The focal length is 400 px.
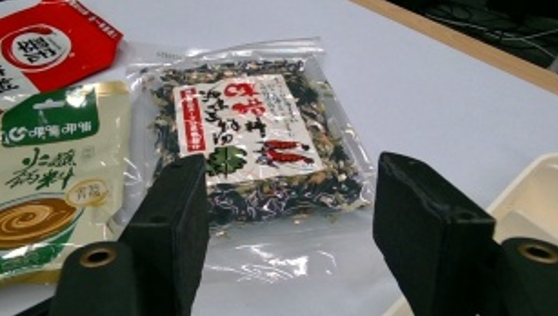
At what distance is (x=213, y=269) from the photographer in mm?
243

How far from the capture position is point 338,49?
423 mm

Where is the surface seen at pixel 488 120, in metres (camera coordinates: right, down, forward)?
(0.183, -0.033, 0.355)

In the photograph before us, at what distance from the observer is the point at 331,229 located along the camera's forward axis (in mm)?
267

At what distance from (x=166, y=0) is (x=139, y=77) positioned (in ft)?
0.55

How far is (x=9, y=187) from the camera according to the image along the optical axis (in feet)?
0.86

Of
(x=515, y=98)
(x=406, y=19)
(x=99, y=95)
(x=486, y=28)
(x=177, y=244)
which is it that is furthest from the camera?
(x=486, y=28)

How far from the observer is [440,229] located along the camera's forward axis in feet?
0.24

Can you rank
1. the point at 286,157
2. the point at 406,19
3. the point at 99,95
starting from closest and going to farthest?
the point at 286,157 < the point at 99,95 < the point at 406,19

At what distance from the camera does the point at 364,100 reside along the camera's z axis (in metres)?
0.37

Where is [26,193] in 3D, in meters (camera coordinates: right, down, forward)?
(-0.170, 0.024, 0.255)

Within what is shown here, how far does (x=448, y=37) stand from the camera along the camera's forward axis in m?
0.48

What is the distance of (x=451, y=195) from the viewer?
79 millimetres

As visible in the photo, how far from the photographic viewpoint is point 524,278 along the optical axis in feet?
0.20

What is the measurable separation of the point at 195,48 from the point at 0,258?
0.27 meters

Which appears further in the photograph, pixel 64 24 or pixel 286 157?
pixel 64 24

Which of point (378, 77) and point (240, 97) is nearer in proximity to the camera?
point (240, 97)

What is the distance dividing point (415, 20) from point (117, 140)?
388 millimetres

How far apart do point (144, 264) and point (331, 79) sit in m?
0.34

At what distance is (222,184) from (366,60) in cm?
22.5

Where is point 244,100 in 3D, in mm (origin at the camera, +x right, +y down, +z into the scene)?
(-29, -48, 332)

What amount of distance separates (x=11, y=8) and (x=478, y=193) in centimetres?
53.1
